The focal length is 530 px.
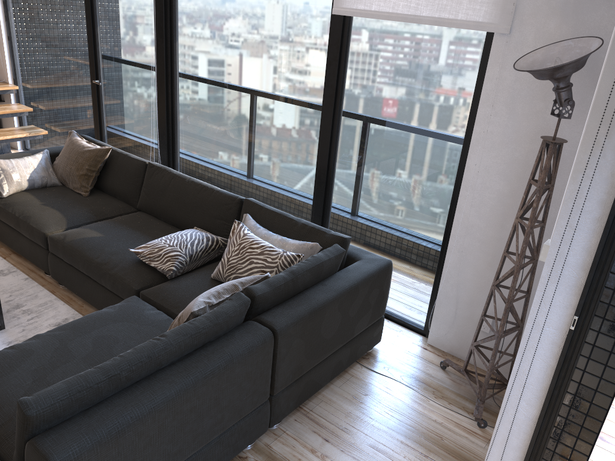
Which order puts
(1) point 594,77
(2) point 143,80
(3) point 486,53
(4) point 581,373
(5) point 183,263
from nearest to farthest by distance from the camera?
(4) point 581,373
(1) point 594,77
(3) point 486,53
(5) point 183,263
(2) point 143,80

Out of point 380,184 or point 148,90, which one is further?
point 148,90

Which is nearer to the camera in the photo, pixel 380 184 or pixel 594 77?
pixel 594 77

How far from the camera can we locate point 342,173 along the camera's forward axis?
3.43 metres

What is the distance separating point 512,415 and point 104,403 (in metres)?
1.42

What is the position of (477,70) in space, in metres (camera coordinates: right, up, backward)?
(0.87, 0.86, -2.72)

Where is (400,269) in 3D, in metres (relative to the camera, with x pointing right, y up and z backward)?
(0.58, -0.19, -3.35)

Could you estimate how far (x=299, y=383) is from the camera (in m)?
2.54

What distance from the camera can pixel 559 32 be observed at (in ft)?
7.77

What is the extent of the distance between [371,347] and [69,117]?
13.0 ft

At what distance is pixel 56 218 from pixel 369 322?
2.21 m

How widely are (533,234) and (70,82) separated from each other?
14.8ft

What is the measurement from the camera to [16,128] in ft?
18.1

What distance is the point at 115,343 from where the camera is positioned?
2386 mm

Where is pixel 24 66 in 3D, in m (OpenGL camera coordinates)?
(-2.97, 1.80, -5.59)

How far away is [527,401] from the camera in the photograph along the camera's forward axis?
187cm

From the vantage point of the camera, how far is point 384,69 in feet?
9.99

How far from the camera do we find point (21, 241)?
367cm

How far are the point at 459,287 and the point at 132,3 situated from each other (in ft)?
11.0

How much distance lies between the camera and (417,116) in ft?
9.82

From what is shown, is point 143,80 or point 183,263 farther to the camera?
point 143,80

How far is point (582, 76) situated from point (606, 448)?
70.9 inches

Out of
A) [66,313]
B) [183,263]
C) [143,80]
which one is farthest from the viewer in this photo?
[143,80]
